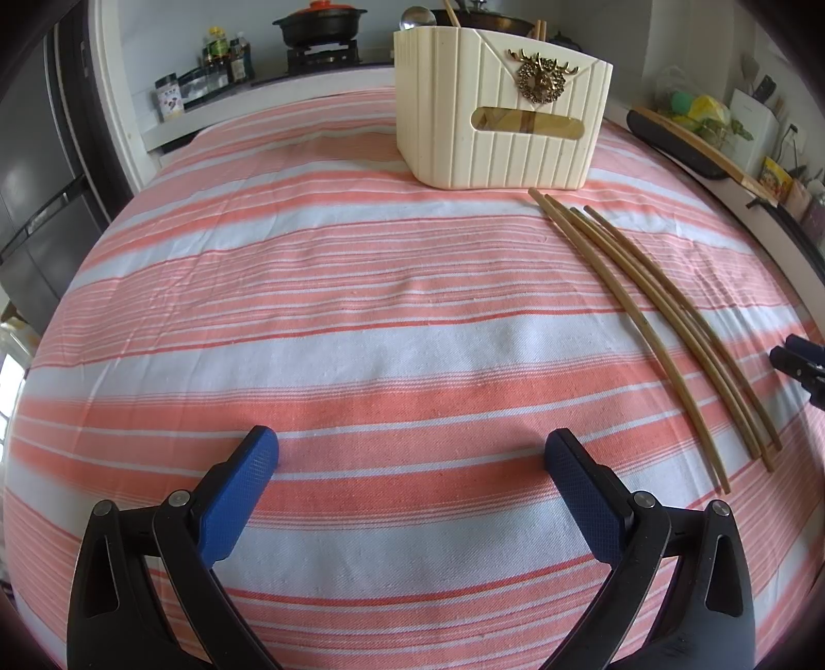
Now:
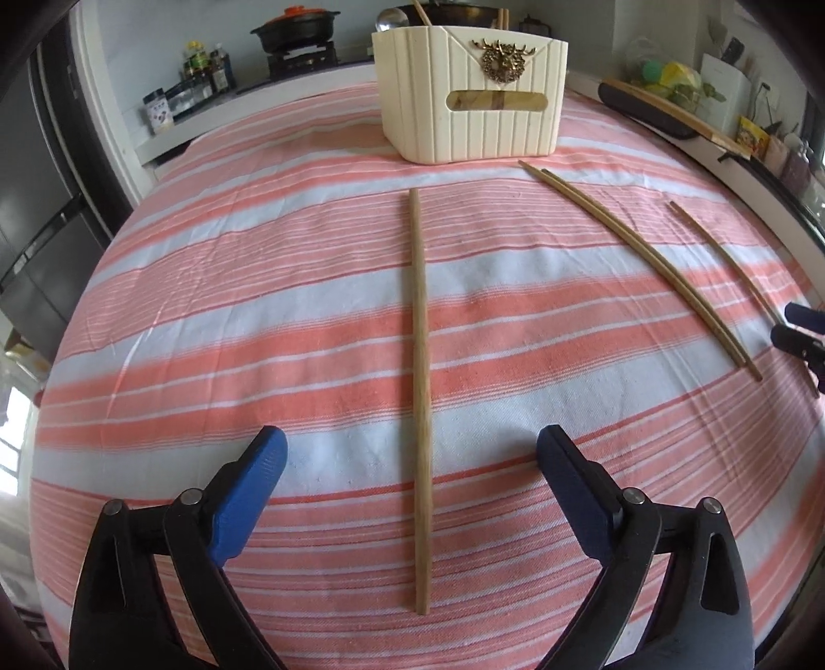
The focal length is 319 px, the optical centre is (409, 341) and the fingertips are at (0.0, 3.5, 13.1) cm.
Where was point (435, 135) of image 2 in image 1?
[454, 155]
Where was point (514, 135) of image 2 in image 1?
[543, 164]
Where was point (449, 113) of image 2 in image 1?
[473, 132]
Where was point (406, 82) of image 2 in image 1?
[426, 91]
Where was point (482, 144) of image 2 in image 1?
[507, 171]
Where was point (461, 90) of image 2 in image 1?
[489, 107]
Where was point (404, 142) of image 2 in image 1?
[418, 160]
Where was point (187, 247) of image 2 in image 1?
[166, 262]
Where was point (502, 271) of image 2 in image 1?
[519, 345]
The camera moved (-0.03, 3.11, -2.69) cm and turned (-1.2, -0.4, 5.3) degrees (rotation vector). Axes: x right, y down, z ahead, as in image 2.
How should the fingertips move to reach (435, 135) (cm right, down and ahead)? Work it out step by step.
Same point in image 1: (454, 155)
Lens distortion: too large to triangulate
Estimated depth ≈ 22.1 cm
Right of the camera ≈ 2.1 cm
Down from the camera ≈ -16.8 cm
From the fingertips = (right, down, depth) - fingertips = (2.1, -16.8, 22.1) - (0.0, 3.5, 13.1) = (2.1, -20.3, 9.0) cm
Would the fingertips close on that exact spot? no
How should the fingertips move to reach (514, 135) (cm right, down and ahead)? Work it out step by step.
Same point in image 1: (543, 164)
Lens distortion: too large to triangulate
Estimated depth ≈ 23.1 cm
Right of the camera ≈ 9.3 cm
Down from the camera ≈ -18.4 cm
From the fingertips = (right, down, depth) - fingertips = (9.3, -18.4, 23.1) - (0.0, 3.5, 13.1) = (9.3, -21.9, 10.0) cm
Would the fingertips close on that exact spot? no
